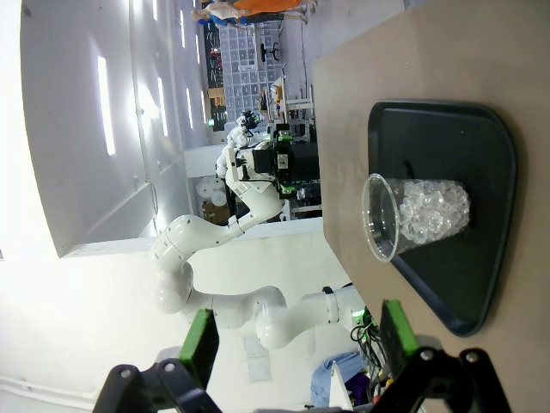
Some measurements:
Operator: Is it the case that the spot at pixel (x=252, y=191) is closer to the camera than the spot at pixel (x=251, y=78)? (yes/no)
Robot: yes
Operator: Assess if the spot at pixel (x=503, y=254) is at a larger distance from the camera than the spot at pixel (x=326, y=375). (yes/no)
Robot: no
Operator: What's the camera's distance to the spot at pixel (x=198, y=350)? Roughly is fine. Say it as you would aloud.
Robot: eleven centimetres
